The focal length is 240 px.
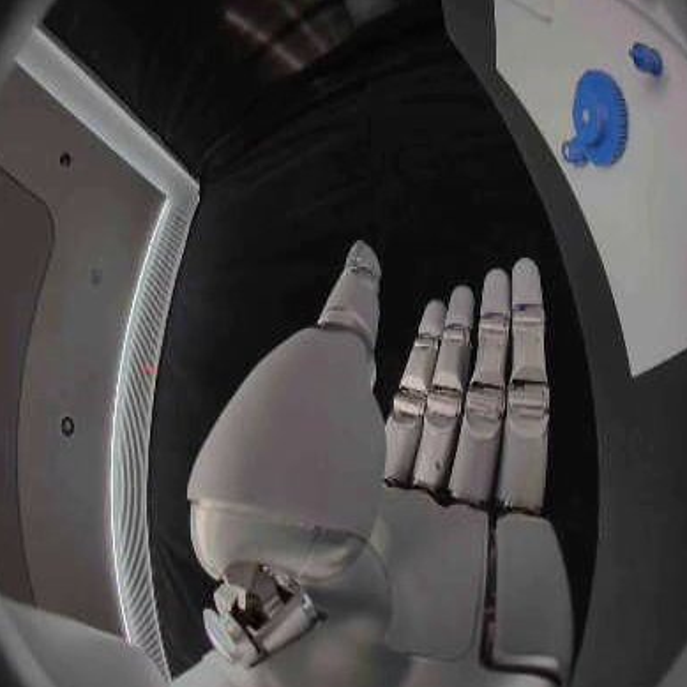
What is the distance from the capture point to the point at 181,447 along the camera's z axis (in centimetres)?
93.1

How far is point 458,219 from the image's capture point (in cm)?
60.8

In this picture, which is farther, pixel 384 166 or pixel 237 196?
pixel 237 196

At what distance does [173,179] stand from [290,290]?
126.7cm

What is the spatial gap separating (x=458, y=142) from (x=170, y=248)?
5.183ft

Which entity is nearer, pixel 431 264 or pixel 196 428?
pixel 431 264

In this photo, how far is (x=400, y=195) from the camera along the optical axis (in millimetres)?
711

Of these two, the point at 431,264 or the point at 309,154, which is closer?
the point at 431,264

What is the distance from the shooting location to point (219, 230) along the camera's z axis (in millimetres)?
1129

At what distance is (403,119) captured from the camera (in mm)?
783

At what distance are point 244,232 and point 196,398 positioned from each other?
2.087 ft

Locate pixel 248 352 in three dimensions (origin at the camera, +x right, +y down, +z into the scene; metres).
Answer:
(-0.353, 0.025, 0.845)

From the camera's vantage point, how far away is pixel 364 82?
0.93m

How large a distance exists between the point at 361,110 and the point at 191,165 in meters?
1.19

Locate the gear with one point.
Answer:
[597,115]

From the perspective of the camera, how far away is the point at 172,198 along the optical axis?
1.23m

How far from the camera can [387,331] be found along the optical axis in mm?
628

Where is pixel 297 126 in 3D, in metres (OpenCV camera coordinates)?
(-0.257, -0.918, 1.059)
